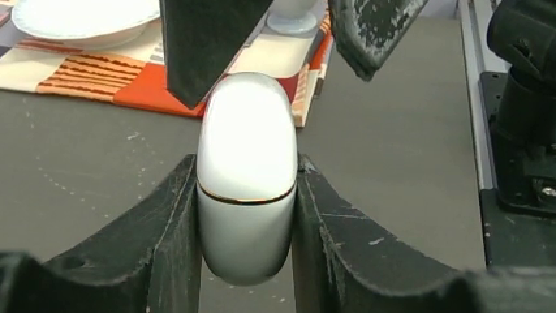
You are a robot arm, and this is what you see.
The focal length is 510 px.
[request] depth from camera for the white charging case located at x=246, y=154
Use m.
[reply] ~0.108 meters.
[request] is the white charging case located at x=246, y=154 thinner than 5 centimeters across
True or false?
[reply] True.
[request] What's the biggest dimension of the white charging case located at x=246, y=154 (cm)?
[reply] ~5.0 centimeters.
